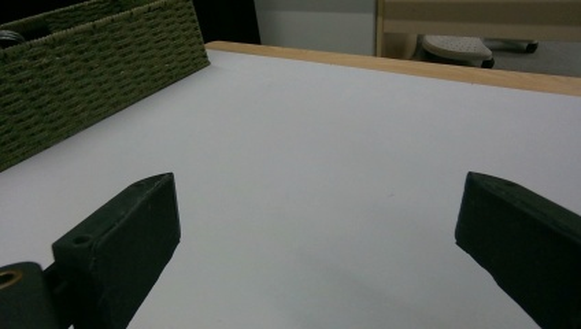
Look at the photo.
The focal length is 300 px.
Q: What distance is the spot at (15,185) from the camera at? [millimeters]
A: 333 mm.
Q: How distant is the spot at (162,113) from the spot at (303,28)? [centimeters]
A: 141.8 cm.
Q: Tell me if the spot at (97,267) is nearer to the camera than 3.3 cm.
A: No.
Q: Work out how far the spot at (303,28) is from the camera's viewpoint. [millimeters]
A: 1640 mm.
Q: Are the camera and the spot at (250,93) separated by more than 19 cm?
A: Yes.
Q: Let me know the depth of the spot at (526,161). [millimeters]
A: 247 mm.
